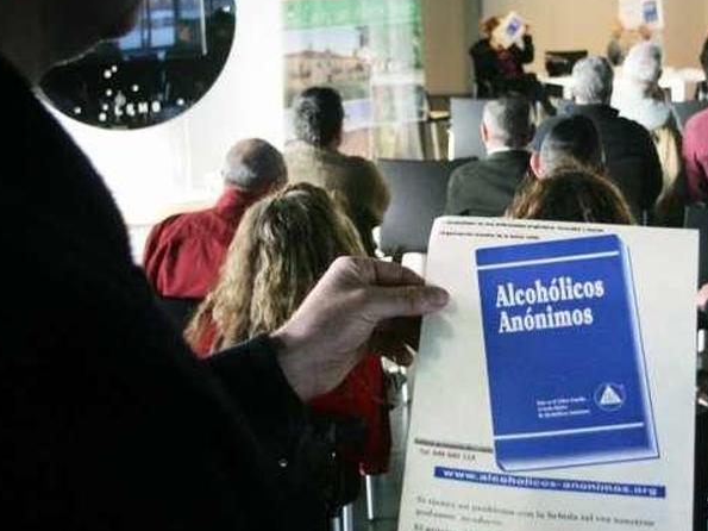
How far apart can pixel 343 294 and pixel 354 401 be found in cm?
169

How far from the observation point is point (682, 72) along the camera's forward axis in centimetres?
1197

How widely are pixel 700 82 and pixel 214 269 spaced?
27.4 feet

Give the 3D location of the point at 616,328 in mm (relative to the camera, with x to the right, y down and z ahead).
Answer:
(250, 59, 1155)

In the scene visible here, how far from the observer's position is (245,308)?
2.79 meters

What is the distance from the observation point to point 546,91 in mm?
10310

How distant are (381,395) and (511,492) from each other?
5.60 feet

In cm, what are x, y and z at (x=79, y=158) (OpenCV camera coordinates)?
(-12, -5, 53)

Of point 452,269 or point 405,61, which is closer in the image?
point 452,269

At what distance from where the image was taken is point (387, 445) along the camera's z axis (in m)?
3.08

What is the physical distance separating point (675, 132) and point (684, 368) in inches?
199

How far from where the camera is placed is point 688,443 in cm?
117

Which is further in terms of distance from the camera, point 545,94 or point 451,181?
point 545,94

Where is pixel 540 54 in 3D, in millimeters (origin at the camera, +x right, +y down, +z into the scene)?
(2315, -2618, 15124)

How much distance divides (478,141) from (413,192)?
2658mm

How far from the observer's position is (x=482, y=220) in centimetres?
116

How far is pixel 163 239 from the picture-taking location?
3.60 m

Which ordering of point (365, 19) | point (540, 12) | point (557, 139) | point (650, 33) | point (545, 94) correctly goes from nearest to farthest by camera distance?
point (557, 139) < point (365, 19) < point (545, 94) < point (650, 33) < point (540, 12)

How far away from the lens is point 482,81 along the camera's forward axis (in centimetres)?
1194

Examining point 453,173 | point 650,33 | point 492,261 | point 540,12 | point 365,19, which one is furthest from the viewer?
point 540,12

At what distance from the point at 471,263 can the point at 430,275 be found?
1.7 inches

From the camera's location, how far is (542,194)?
306 cm

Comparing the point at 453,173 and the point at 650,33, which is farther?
the point at 650,33
